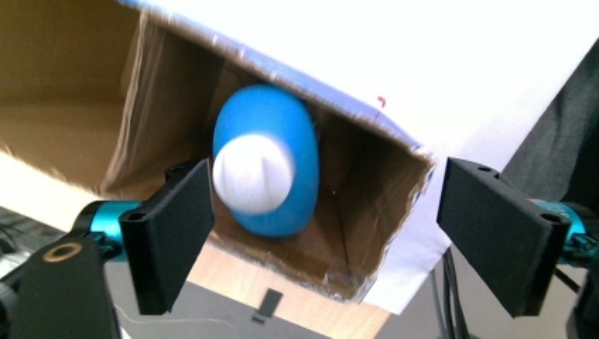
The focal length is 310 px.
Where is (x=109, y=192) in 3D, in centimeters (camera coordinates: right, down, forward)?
(-10.3, 1.2, 16.5)

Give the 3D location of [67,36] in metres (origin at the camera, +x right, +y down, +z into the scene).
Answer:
(-0.179, -0.103, 0.234)

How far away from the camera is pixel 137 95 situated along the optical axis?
15.4 centimetres

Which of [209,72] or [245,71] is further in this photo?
[245,71]

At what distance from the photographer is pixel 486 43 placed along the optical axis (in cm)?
28.0

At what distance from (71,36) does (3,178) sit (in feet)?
0.861

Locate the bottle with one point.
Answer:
(283, 149)

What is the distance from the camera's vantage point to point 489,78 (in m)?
0.289

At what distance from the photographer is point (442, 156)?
0.315m

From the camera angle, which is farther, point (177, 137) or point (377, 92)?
point (377, 92)

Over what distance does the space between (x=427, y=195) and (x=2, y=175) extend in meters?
0.508

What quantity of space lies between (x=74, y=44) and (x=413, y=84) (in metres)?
0.295

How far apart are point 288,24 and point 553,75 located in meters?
0.252

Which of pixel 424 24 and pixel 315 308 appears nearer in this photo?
pixel 424 24

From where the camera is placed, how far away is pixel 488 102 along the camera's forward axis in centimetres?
29.6

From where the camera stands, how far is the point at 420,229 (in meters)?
0.343

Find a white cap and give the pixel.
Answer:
[252, 173]

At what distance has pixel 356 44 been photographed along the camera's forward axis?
0.287 m

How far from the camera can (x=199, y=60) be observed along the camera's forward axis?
230 mm
